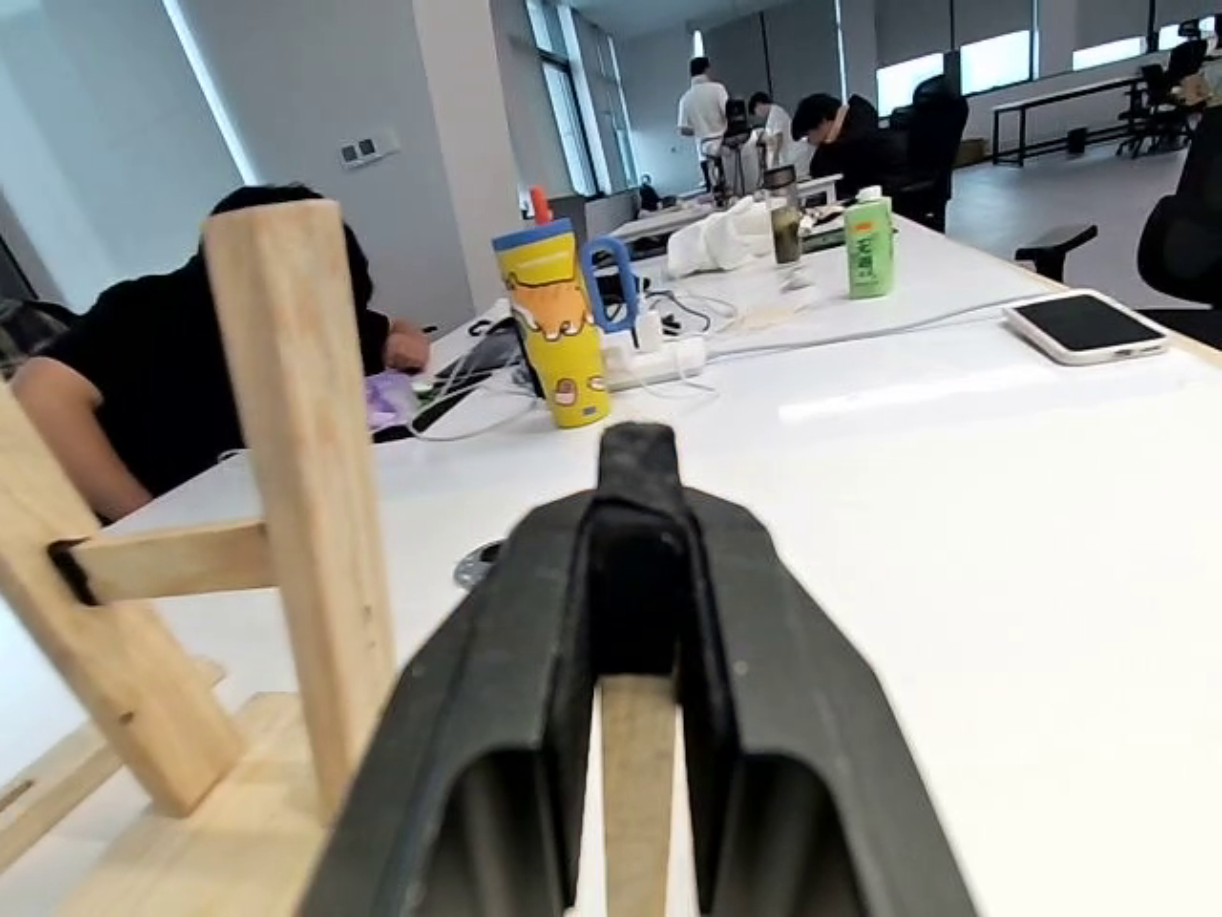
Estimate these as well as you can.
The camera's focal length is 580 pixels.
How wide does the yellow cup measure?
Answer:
About 7.4 cm, judging by the image.
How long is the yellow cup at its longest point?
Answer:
Estimated 20.4 cm.
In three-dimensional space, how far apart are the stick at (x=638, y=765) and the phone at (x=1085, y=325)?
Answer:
That's roughly 62.0 cm.
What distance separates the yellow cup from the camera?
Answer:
59.3 cm.
